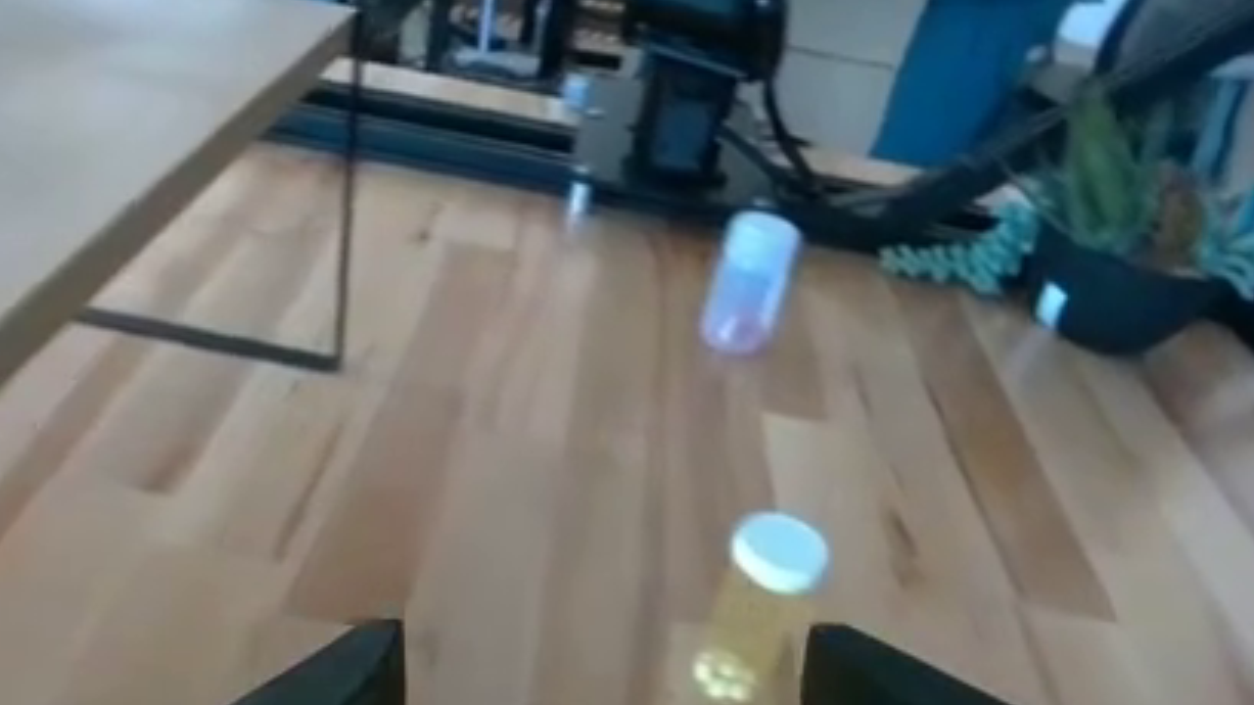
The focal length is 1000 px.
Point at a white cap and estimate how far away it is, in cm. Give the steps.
Pixel: (777, 541)
Endpoints: (736, 531), (823, 575)
Span in the image = sqrt((823 - 736)^2 + (575 - 531)^2) = 97 px
Physical span ≈ 2.8 cm
Depth = focal length * physical span / span in the image = 1000 * 2.8 / 97 = 28.9 cm
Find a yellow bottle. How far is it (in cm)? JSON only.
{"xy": [761, 611], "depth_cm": 29.3}
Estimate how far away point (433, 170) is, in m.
0.617
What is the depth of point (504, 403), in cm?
43.1
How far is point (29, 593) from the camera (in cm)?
31.1
